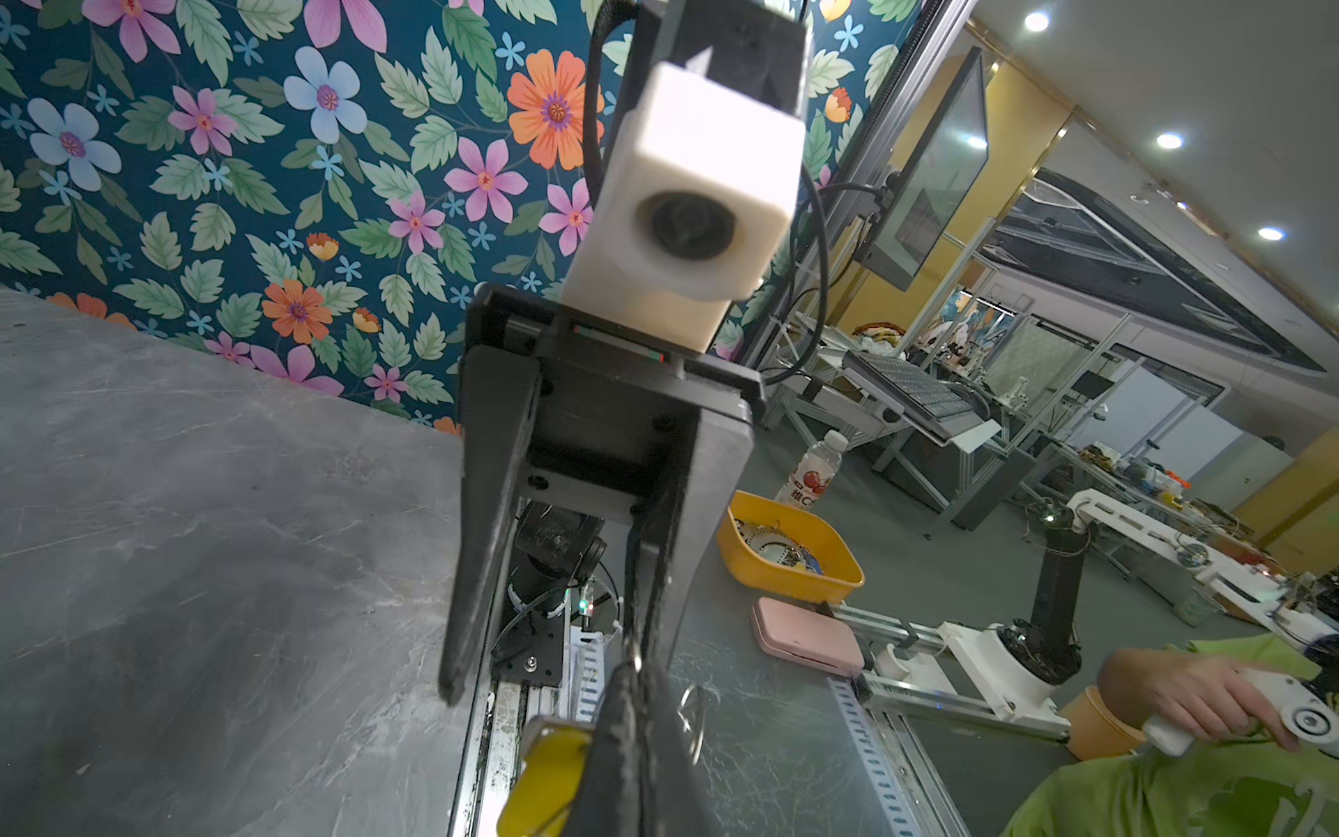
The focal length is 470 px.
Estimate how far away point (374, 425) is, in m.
0.652
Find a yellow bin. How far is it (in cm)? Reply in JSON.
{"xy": [792, 582], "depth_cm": 70.6}
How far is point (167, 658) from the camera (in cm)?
35.7
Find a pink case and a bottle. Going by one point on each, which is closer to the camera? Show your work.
Pink case: at (806, 637), depth ≈ 64.6 cm
Bottle: at (820, 463), depth ≈ 87.7 cm
Compare the depths: 64.6 < 87.7
Answer: pink case
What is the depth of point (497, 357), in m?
0.138
